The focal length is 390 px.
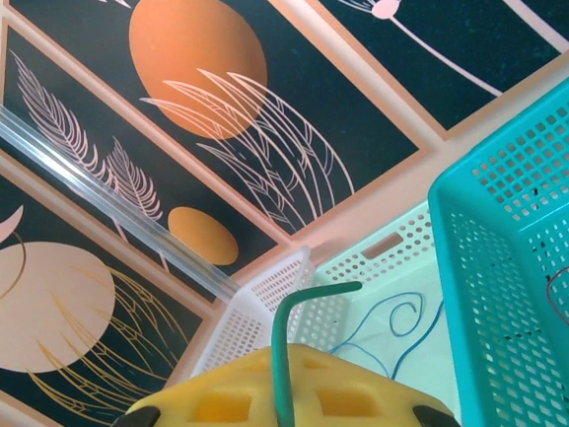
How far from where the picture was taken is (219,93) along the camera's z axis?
594 mm

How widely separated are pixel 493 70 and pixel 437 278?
0.255m

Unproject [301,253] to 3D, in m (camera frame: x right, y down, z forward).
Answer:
(0.028, 0.070, 0.671)

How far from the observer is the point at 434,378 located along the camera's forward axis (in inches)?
15.84

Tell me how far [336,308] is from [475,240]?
0.887 ft

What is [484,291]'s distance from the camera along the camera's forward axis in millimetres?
334

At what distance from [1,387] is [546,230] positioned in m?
0.832

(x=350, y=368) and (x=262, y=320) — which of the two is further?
(x=262, y=320)

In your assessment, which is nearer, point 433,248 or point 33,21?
point 433,248

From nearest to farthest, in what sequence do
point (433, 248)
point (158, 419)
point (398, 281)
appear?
point (158, 419) < point (433, 248) < point (398, 281)

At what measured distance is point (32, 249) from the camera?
2.465 ft

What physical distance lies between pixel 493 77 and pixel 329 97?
19.7 centimetres

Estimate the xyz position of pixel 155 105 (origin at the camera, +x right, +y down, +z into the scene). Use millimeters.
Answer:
(-218, -183, 655)

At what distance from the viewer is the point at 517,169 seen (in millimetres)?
421

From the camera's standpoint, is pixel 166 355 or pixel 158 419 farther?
pixel 166 355

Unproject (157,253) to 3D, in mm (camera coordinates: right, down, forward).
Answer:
(-296, 94, 896)

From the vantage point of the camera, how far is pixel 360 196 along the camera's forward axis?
628 mm

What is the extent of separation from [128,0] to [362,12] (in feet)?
1.080

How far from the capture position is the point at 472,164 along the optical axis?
433 millimetres

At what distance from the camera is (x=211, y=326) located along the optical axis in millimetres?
892

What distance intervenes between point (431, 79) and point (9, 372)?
0.800 meters

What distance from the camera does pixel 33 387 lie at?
0.656 m

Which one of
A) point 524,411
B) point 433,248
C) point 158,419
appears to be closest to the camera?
point 158,419
